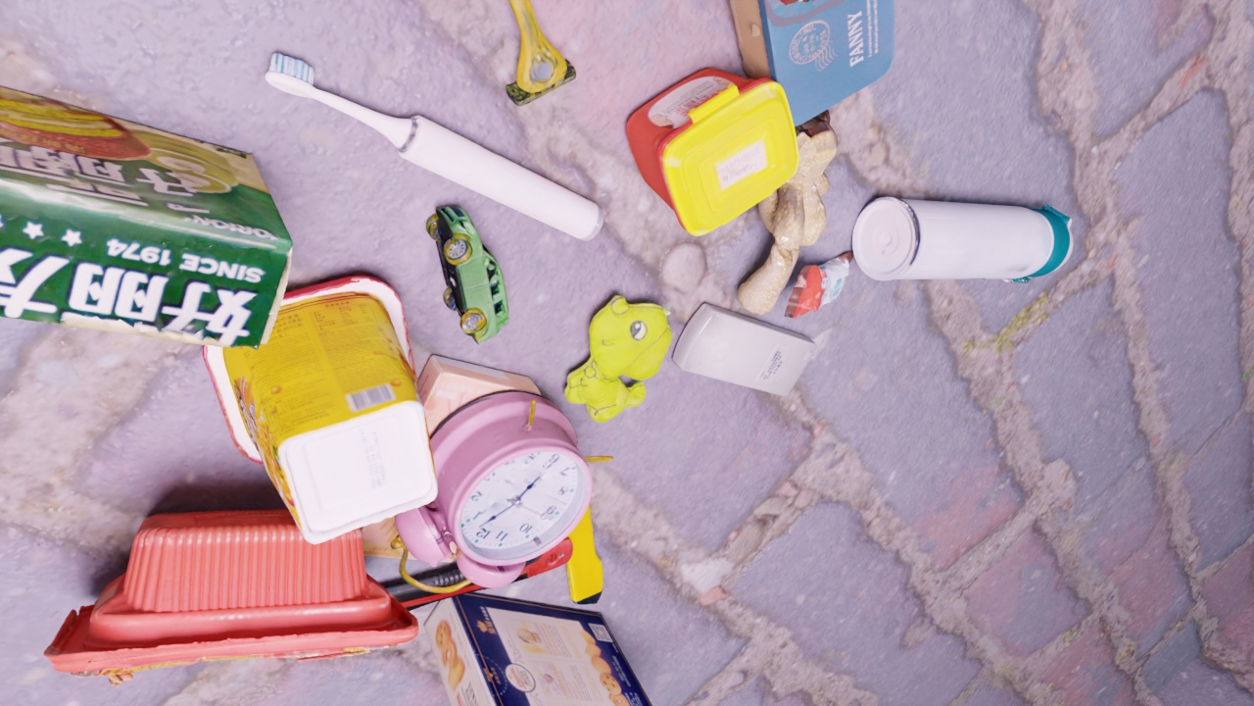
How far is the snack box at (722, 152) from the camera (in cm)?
57.3
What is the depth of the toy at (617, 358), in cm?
67.0
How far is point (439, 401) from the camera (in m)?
0.628
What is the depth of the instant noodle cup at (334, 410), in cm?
51.8
